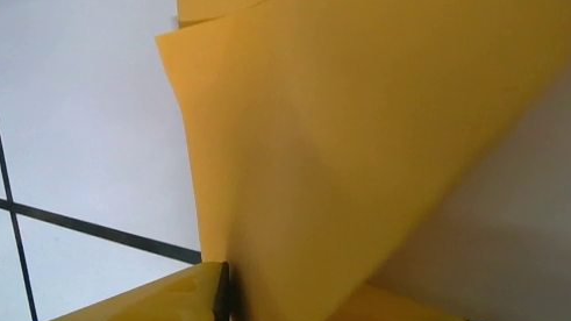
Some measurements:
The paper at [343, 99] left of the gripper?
no
